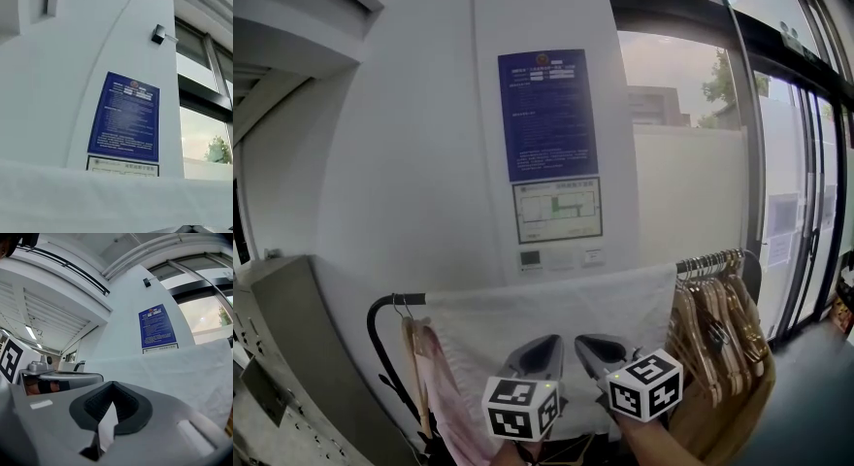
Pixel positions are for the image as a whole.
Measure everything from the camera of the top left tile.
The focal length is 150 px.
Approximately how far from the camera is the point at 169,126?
756mm

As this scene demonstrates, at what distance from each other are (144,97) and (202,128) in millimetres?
868

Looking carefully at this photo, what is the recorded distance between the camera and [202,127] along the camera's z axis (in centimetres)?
133.2

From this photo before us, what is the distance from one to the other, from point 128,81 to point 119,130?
12.01 inches

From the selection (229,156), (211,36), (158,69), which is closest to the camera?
(158,69)

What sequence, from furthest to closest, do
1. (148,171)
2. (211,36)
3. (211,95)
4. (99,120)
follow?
(211,36) > (211,95) > (99,120) > (148,171)

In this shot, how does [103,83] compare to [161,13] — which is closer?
[103,83]

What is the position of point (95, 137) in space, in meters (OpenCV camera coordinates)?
(-0.084, 0.084, 0.648)

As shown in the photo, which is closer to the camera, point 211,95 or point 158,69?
point 158,69

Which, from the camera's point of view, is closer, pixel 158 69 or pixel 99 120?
pixel 99 120

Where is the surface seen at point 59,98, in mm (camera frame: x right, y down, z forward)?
(-247, -79, 725)

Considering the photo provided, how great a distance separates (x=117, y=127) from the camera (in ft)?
2.270

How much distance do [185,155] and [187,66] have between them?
4.235 feet

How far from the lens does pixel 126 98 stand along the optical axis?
78.6 cm

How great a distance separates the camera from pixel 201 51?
2373 millimetres

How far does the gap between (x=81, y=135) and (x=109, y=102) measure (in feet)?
0.665

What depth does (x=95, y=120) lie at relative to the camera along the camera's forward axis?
2.271ft

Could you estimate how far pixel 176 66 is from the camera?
1.067 meters

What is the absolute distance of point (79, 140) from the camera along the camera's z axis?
0.634 meters

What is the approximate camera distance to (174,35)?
1332 millimetres

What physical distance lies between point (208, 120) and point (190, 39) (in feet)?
5.925

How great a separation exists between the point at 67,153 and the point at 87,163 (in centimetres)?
8.1

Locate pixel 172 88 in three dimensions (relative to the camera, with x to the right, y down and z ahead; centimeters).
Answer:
(32.8, -18.2, 91.9)
